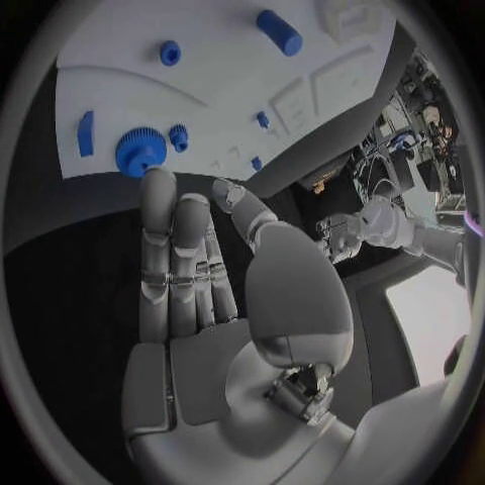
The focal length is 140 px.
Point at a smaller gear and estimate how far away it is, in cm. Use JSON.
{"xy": [178, 136], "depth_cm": 12.2}
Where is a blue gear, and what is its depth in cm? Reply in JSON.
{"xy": [137, 152], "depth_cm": 10.6}
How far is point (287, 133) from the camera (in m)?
0.231
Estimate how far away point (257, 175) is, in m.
0.393
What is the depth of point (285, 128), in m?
0.211
